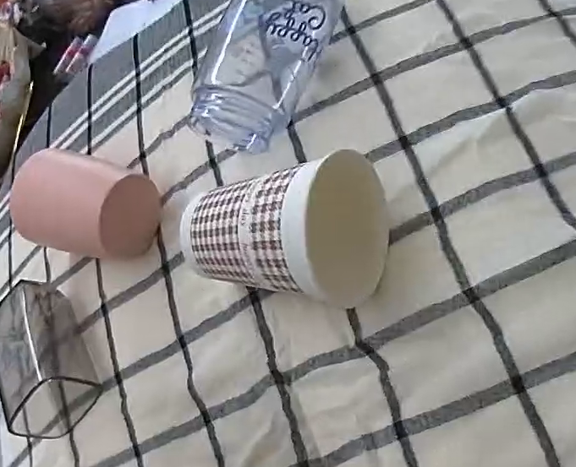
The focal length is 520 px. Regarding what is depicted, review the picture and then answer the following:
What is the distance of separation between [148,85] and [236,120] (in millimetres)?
171

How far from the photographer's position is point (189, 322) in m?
0.31

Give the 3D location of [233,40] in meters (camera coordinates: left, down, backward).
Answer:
(0.036, -0.113, -0.291)

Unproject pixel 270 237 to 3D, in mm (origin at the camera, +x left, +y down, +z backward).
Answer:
(8, 2, -228)

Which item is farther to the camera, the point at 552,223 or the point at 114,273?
the point at 114,273

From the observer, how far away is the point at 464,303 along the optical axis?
234mm

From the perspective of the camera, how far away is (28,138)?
52.5 centimetres

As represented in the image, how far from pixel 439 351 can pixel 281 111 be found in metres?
0.17

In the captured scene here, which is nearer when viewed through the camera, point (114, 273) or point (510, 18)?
point (510, 18)

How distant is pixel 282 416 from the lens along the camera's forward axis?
258mm

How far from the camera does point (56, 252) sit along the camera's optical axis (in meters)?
0.41

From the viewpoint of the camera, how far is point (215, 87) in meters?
0.29

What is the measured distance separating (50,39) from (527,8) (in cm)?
79.7

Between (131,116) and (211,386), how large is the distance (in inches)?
9.78

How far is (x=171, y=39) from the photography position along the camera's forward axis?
444 mm

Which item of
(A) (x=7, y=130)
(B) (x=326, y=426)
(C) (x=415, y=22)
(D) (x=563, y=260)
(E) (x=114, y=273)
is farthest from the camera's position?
(A) (x=7, y=130)

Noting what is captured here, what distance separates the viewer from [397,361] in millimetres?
240

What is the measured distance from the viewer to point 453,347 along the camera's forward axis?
229 millimetres

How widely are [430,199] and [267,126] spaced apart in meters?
0.11

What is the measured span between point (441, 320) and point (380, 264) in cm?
4.3

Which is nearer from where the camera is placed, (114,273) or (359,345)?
(359,345)

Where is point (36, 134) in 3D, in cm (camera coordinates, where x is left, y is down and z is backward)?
(27.6, -11.6, -51.4)

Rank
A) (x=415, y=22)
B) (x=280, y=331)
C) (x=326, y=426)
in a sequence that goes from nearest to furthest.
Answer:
(x=326, y=426) → (x=280, y=331) → (x=415, y=22)
